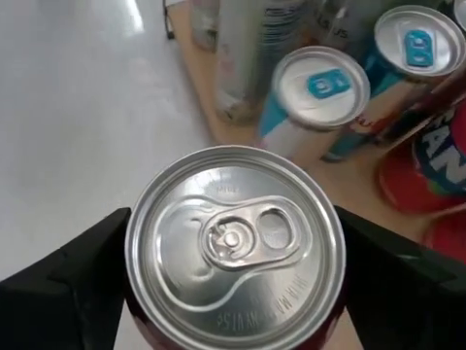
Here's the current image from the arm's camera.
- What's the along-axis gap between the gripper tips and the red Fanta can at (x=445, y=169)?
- Projected onto the approach axis, the distance from the fingertips to the red Fanta can at (x=445, y=169) comes to 104 millimetres.
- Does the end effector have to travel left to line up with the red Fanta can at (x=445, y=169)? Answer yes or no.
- no
